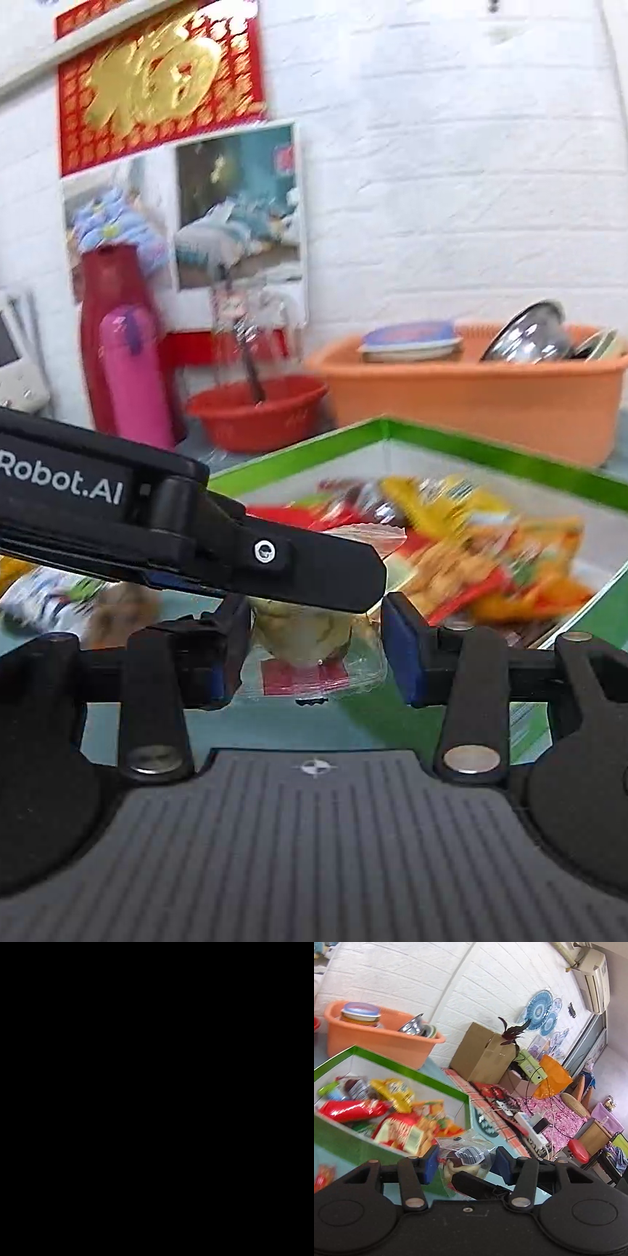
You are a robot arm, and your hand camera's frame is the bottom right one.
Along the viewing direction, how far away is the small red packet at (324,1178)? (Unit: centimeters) about 13.8 cm
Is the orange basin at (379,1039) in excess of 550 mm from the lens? no
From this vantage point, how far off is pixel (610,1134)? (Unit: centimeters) about 191.4 cm
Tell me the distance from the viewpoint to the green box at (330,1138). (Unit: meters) about 0.167 m
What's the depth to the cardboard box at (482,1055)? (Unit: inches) about 30.0 in
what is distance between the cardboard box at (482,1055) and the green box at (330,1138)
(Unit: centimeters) about 67.6 cm
